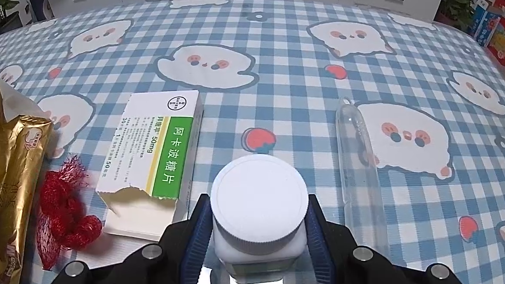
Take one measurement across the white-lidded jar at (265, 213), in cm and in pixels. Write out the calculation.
Real span ≈ 3.4 cm
Opposite edges: (213, 218), (306, 210)
Apparent span = √((306 - 213)² + (218 - 210)²) = 93 px
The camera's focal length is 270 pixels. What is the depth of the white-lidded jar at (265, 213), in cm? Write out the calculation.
Depth = focal length · real span / apparent span = 270 · 3.4 / 93 = 9.9 cm
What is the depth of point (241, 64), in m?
0.261
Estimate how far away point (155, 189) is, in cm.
15.1
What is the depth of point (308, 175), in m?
0.187
